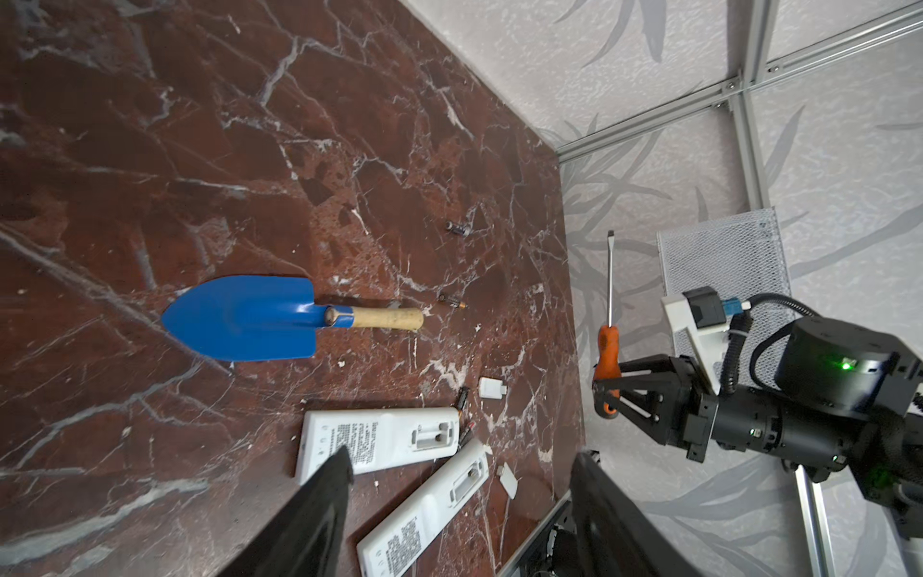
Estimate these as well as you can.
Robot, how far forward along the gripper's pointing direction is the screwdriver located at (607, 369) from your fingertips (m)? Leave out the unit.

0.224

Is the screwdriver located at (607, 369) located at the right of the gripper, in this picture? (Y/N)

Y

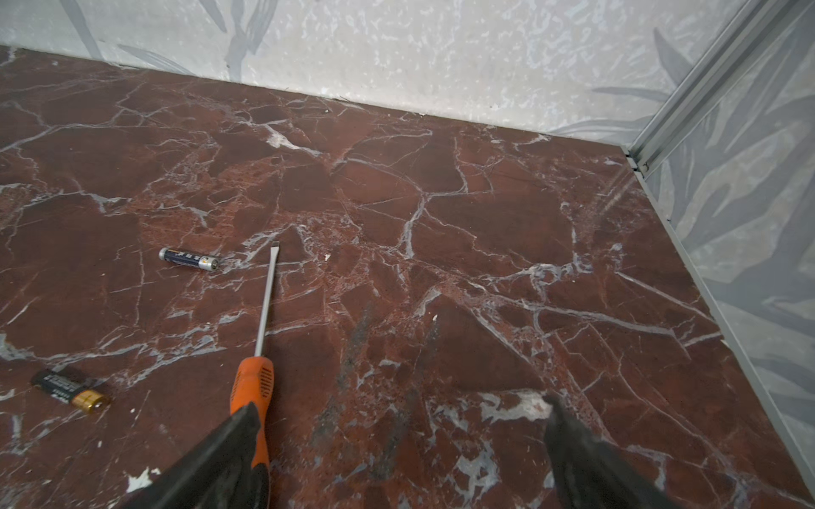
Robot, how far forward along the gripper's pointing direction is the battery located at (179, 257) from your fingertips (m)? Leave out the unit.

0.140

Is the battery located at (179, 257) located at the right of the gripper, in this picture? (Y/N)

N

